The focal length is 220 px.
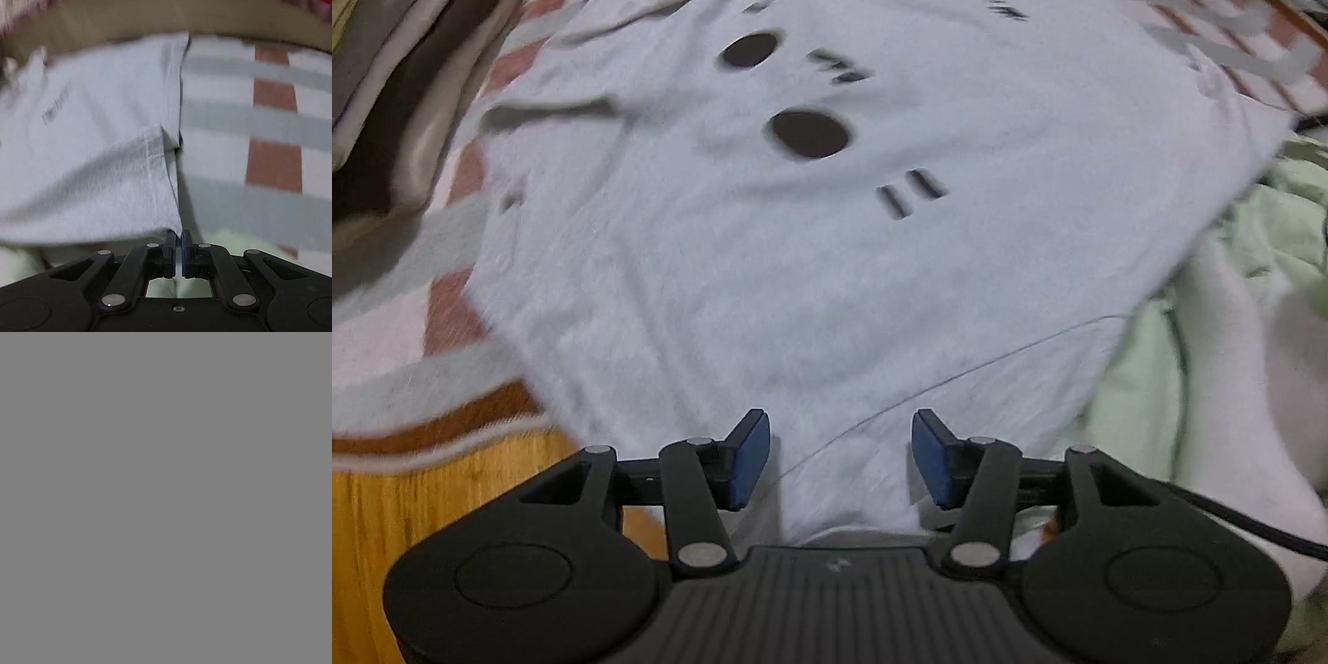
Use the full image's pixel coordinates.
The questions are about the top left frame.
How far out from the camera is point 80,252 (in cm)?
20.2

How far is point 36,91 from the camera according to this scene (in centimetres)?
53.0

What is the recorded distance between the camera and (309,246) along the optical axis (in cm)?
17.7

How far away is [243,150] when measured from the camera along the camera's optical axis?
262mm

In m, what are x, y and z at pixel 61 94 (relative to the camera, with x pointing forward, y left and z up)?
(0.458, 0.239, 0.169)

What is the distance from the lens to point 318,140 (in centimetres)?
24.3

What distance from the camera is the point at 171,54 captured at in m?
0.416

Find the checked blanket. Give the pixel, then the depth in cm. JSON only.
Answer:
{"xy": [300, 158], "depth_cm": 23.4}

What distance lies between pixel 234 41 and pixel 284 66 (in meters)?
0.125

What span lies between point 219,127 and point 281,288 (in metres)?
0.255

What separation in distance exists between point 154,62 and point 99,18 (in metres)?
0.226

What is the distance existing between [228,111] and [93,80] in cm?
29.8

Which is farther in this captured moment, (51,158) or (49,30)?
(49,30)

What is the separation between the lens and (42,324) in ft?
0.132

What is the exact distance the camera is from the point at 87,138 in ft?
1.076

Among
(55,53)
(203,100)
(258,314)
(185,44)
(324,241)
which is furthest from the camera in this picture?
(55,53)

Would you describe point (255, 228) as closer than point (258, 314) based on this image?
No

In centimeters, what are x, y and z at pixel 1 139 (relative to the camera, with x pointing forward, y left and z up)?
(44.0, 40.4, 7.5)
